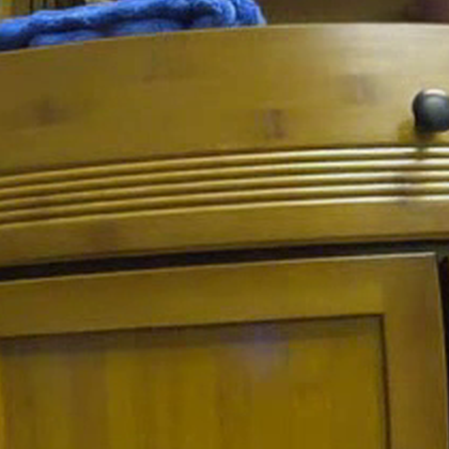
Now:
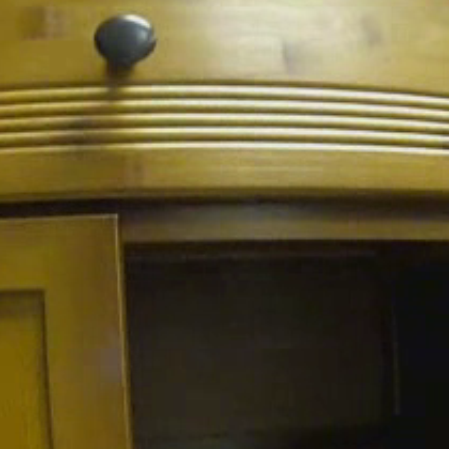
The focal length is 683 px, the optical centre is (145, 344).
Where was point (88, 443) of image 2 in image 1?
[419, 435]
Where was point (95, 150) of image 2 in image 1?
[416, 201]
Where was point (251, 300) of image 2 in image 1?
out of view
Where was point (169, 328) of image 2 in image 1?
hidden
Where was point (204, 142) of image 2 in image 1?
out of view
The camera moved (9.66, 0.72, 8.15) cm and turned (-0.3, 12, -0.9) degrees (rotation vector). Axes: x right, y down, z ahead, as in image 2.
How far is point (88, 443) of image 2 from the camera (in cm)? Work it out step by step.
In image 1: (419, 435)
Lens distortion: too large to triangulate
Depth by eye ~ 29.1 cm
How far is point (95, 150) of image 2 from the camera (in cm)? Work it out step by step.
In image 1: (416, 201)
Lens distortion: too large to triangulate
Depth by eye ~ 28.9 cm
